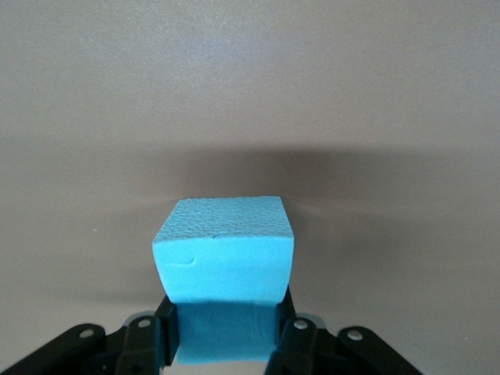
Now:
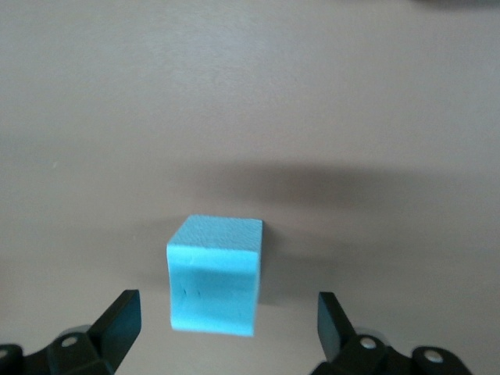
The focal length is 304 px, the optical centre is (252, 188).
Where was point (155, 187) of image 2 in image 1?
[131, 164]
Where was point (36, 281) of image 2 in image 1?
out of view
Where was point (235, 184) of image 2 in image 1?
[242, 149]
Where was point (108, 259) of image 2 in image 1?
[79, 267]
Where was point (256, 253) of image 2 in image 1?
[290, 239]
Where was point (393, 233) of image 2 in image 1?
[457, 197]
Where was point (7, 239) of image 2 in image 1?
out of view
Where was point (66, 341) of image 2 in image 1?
on the gripper
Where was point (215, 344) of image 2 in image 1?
[230, 362]
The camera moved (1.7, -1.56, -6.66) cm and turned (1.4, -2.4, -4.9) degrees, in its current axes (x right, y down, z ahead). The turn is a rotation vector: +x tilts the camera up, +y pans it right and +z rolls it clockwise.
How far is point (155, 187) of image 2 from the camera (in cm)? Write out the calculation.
In image 1: (131, 164)
Lens distortion: small
With the camera's turn undone = (131, 164) rotated by (-1.4, 2.4, 4.9) degrees = (148, 162)
Parallax in y = 162 - 187 = -25 px
Pixels from centre = 162 - 188 = -26 px
Depth = (focal length * move down - pixels from centre * move ahead) / parallax = (304 * (-1.56) - (-26) * (-6.66)) / (-25) = (-474.24 - 173.16) / (-25) = -647.4 / (-25) = 25.9 cm
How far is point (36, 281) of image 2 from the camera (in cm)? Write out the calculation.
In image 1: out of view, so can't triangulate
Depth ~ 28.6 cm
